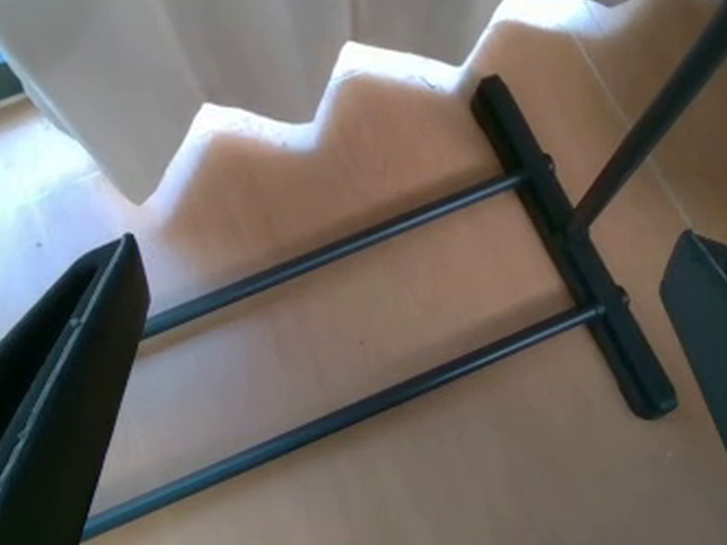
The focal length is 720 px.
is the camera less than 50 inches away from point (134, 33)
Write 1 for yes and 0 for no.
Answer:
1
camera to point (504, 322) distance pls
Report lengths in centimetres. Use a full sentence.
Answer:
The estimated depth of point (504, 322) from the camera is 75.5 centimetres.
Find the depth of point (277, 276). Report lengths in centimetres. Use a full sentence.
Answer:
Seen from the camera, point (277, 276) lies at a depth of 75.9 centimetres.
